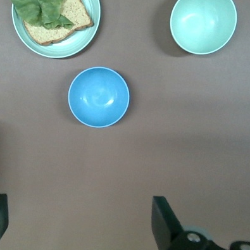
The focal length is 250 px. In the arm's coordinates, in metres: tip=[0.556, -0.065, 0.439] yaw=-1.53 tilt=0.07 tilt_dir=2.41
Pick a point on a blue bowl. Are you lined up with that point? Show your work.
Blue bowl: at (98, 97)
Going straight down, the gripper lands at: (100, 118)
Offset right in the image ≈ -0.003 m
Offset up in the image ≈ 0.049 m
Image right, in the arm's axes = (cos(yaw), sin(yaw)) = (cos(-1.53), sin(-1.53)) = (0.041, -0.999)
Image up, in the arm's axes = (-sin(yaw), cos(yaw)) = (0.999, 0.041)
Move = offset right · image right + offset up · image up = -0.003 · (0.041, -0.999) + 0.049 · (0.999, 0.041) = (0.049, 0.005) m
New position = tip + move = (0.556, -0.065) + (0.049, 0.005) = (0.605, -0.060) m
Distance to move = √(0.049² + 0.005²) = 0.049 m
Lined up (within 0.02 m)? 0.049 ≥ 0.02, so no
